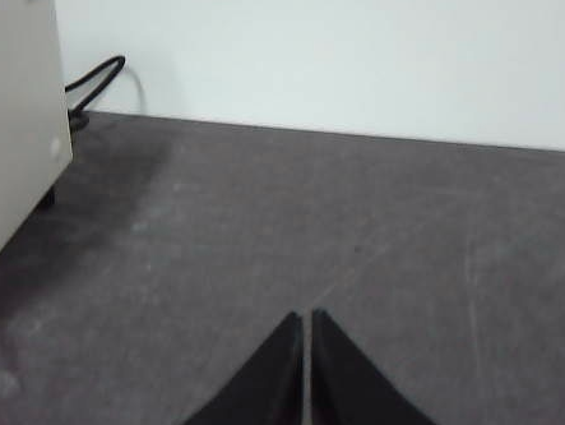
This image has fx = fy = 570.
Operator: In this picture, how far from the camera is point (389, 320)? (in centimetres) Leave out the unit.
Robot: 40.2
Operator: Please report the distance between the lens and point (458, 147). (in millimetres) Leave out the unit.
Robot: 718
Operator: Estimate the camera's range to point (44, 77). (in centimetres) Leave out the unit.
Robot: 43.9
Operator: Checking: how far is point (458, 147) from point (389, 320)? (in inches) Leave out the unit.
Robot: 15.1
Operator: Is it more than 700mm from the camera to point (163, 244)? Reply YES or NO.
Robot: NO
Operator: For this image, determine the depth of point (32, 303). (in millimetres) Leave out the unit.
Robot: 393
